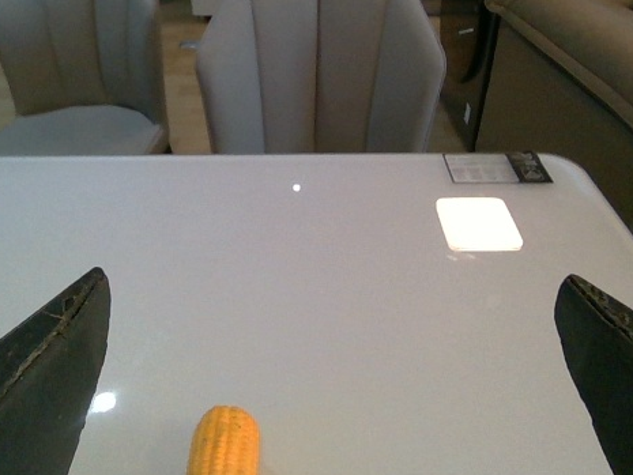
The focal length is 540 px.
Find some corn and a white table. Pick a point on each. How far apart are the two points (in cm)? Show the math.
Corn: pixel (222, 451), depth ≈ 36.4 cm
White table: pixel (369, 301), depth ≈ 56.7 cm
Gap across the image ≈ 14.0 cm
Depth gap = 56.7 - 36.4 = 20.3 cm
Distance = √(gap across the image² + depth gap²) = √(14.0² + 20.3²) = 24.7 cm
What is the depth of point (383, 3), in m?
1.006
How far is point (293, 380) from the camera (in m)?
0.481
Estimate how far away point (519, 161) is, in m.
0.782
